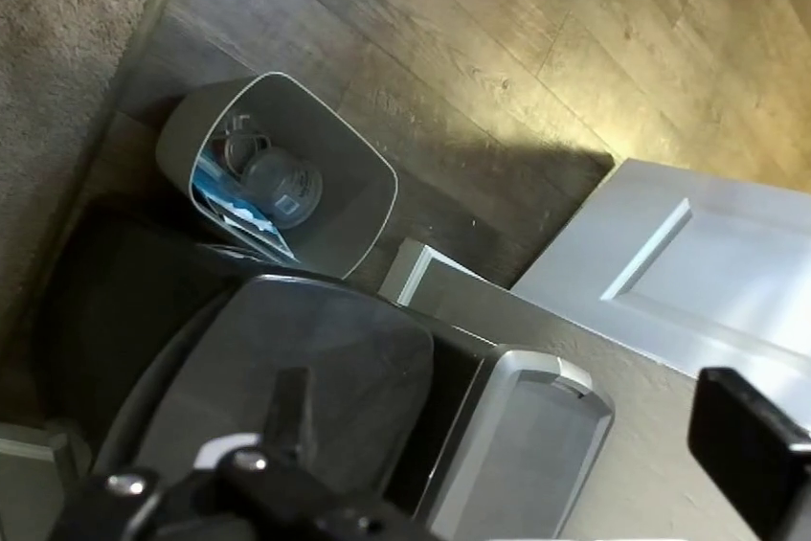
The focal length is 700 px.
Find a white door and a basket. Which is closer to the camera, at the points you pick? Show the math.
White door: at (775, 281), depth: about 127.5 cm
Basket: at (349, 190), depth: about 102.9 cm
Comparison: 102.9 < 127.5
Answer: basket
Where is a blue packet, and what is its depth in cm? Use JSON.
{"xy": [234, 205], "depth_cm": 96.6}
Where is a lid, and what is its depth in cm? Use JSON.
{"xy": [345, 338], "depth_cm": 65.3}
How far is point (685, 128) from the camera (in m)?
1.717
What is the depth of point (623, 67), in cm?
152.1
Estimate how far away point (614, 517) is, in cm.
92.2
